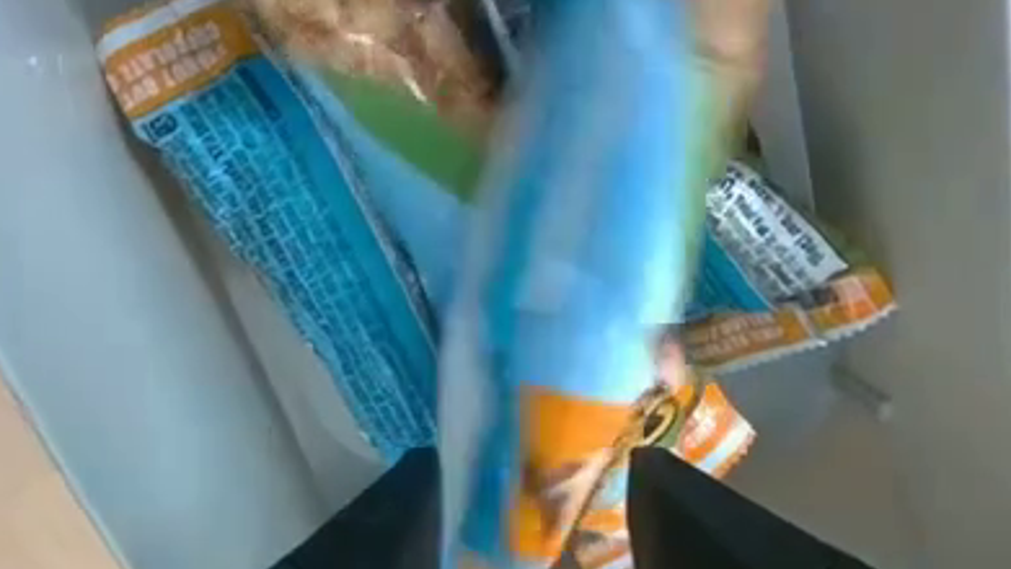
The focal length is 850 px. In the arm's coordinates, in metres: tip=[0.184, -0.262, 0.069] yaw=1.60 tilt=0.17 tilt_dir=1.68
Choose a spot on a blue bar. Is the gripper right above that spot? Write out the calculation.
Blue bar: pixel (570, 278)
Where the gripper would land: (524, 432)
Offset right in the picture ≈ 0.006 m
Offset up in the picture ≈ 0.024 m
Picture right, in the arm's axes = (cos(yaw), sin(yaw)) = (cos(1.60), sin(1.60)) = (-0.029, 1.000)
Picture up, in the arm's axes = (-sin(yaw), cos(yaw)) = (-1.000, -0.029)
Move = offset right × picture right + offset up × picture up = 0.006 × (-0.029, 1.000) + 0.024 × (-1.000, -0.029) = (-0.024, 0.005) m
Target = tip + move = (0.184, -0.262) + (-0.024, 0.005) = (0.160, -0.257) m
Distance to move = √((-0.024)² + 0.005²) = 0.025 m
Lined up (within 0.02 m)? 0.025 ≥ 0.02, so no
